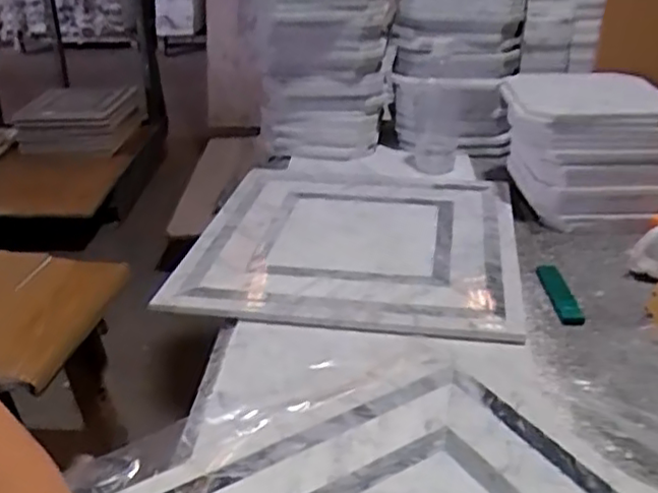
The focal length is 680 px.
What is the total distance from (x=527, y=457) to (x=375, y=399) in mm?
140

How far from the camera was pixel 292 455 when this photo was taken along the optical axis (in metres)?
0.535

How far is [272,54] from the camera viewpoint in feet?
3.802

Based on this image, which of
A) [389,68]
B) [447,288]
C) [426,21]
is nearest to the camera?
[447,288]

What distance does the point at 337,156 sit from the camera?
1.164 meters

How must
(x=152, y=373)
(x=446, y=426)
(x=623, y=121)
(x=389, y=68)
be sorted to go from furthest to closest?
(x=152, y=373) → (x=389, y=68) → (x=623, y=121) → (x=446, y=426)

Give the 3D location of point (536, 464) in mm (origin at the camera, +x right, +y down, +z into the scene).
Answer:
(163, 171, 523)

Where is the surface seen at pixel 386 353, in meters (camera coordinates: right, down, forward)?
(0.057, 0.106, 0.667)

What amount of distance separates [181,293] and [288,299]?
12.5 cm

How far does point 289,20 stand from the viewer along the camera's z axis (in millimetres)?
1080

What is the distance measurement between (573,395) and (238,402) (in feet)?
1.008

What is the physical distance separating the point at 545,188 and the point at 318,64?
1.494 ft

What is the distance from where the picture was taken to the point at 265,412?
59.3 cm

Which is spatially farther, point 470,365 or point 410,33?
point 410,33

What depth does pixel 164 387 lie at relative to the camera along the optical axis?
2.213 meters

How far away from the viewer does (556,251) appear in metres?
0.892

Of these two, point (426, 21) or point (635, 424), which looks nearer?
point (635, 424)

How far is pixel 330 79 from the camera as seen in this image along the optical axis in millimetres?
1137

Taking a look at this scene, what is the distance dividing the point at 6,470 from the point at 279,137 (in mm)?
988

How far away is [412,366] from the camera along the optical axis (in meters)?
0.642

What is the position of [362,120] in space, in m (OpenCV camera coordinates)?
(0.058, -0.216, 1.162)

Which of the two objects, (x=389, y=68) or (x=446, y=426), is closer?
(x=446, y=426)

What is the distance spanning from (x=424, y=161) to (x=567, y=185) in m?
0.292
